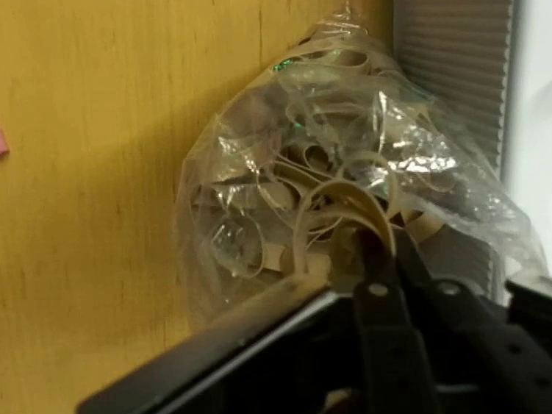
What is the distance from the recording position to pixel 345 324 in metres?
0.122

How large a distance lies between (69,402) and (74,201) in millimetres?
179

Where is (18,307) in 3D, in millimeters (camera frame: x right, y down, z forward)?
(-203, 79, 431)

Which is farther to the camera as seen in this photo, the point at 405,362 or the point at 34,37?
the point at 34,37

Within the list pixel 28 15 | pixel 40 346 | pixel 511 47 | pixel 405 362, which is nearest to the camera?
pixel 405 362

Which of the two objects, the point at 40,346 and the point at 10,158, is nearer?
the point at 10,158

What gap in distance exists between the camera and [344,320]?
123mm

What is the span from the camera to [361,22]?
373 mm

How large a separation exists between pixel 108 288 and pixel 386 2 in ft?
0.985

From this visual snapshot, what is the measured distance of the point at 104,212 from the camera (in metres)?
0.412

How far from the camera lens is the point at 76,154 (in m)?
0.397

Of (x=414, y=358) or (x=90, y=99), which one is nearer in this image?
(x=414, y=358)

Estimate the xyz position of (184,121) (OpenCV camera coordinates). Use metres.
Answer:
(-0.066, -0.062, 0.394)

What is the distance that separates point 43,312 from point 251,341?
378 mm

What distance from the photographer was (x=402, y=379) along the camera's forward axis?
0.284ft

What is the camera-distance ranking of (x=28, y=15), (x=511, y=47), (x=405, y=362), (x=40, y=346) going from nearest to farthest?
(x=405, y=362) → (x=511, y=47) → (x=28, y=15) → (x=40, y=346)

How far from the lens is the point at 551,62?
237 millimetres

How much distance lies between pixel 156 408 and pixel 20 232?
0.367m

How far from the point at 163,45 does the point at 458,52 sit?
0.662 ft

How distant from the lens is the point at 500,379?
88 millimetres

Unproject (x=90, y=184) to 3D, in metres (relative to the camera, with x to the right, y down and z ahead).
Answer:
(-0.137, -0.016, 0.405)

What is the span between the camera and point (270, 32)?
0.378 m

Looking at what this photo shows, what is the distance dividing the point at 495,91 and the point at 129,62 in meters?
0.247
